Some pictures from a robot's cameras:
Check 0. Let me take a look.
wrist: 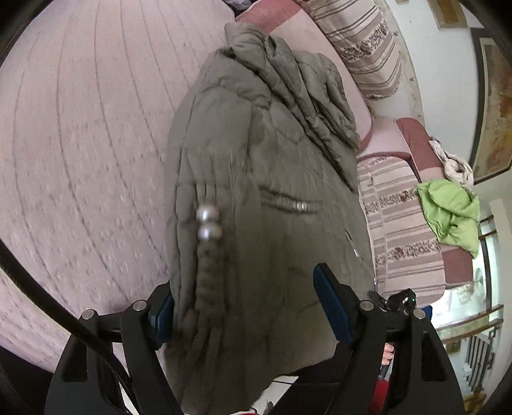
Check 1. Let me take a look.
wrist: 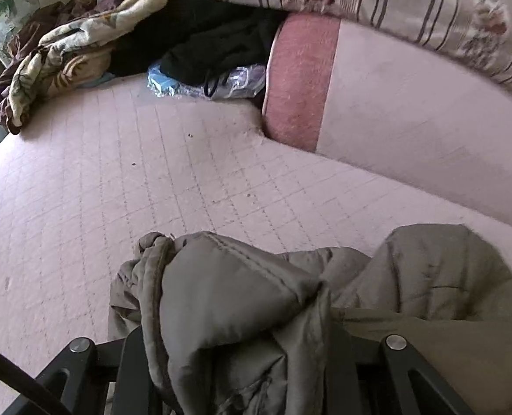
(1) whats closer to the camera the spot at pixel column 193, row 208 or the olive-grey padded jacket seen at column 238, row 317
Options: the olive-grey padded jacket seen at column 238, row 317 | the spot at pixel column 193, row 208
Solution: the olive-grey padded jacket seen at column 238, row 317
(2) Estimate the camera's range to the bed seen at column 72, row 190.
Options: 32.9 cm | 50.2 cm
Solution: 32.9 cm
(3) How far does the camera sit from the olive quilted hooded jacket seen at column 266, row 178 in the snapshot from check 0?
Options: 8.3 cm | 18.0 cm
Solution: 18.0 cm
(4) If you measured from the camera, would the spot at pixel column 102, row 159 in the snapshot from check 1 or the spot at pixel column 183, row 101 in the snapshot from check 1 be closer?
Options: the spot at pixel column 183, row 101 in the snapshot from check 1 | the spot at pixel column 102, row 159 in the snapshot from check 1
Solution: the spot at pixel column 102, row 159 in the snapshot from check 1
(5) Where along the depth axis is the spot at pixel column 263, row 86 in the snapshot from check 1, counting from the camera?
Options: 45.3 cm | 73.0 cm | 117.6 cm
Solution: 45.3 cm
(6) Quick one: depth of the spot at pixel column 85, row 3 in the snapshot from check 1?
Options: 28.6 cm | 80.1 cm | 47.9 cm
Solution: 47.9 cm
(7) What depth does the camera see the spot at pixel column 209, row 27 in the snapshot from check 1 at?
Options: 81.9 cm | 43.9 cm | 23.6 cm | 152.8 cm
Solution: 43.9 cm
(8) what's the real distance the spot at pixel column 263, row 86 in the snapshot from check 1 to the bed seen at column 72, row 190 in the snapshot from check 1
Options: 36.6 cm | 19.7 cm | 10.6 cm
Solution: 36.6 cm
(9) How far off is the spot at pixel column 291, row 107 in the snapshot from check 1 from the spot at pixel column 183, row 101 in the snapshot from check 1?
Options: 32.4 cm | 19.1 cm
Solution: 19.1 cm
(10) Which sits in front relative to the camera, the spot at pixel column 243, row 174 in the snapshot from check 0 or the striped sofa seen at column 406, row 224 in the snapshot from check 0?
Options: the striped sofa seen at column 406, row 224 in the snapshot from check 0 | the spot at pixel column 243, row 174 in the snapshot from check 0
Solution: the spot at pixel column 243, row 174 in the snapshot from check 0
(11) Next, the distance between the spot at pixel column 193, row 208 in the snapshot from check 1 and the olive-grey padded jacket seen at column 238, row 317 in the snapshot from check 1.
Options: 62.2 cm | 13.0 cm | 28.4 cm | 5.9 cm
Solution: 28.4 cm
